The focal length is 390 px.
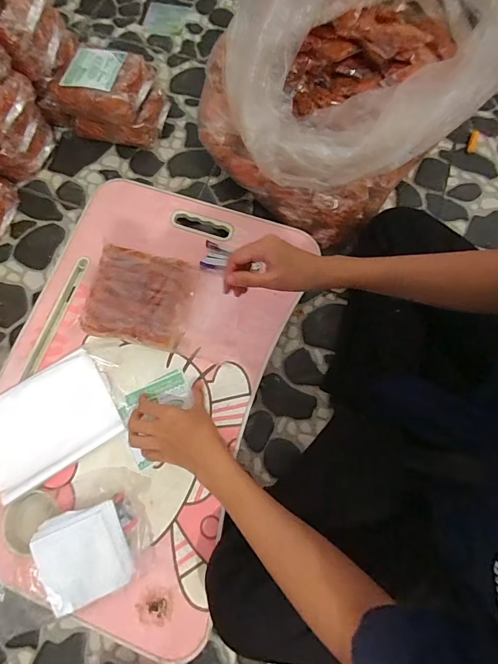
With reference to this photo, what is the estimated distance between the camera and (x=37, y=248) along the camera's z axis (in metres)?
0.629

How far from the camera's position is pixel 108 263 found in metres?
0.527

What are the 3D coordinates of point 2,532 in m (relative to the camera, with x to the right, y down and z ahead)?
(-0.320, 0.251, 0.488)

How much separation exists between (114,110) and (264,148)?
0.285 meters

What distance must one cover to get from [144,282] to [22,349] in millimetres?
213

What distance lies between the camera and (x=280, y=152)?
0.494 metres

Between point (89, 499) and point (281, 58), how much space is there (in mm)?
617

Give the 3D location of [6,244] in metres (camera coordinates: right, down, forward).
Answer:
(-0.426, -0.157, 0.615)

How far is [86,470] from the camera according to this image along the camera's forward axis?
20.29 inches

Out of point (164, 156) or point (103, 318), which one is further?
point (164, 156)

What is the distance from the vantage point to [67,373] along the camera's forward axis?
53.1 centimetres

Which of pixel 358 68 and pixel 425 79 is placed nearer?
pixel 425 79

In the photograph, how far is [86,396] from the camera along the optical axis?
0.529 metres

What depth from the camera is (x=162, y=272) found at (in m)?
0.525

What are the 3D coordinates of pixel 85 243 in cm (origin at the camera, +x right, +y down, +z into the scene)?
(-26.9, -14.9, 58.8)

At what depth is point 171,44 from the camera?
2.361ft

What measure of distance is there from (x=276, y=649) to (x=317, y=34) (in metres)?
0.781

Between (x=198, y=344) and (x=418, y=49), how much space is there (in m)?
0.552

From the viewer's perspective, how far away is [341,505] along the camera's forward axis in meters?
0.488

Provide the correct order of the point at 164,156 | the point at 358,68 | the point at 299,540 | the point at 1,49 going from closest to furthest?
the point at 299,540 < the point at 1,49 < the point at 358,68 < the point at 164,156

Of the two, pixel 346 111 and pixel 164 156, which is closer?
pixel 346 111

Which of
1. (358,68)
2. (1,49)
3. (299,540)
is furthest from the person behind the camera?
(358,68)

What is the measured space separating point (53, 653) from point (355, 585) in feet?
1.385
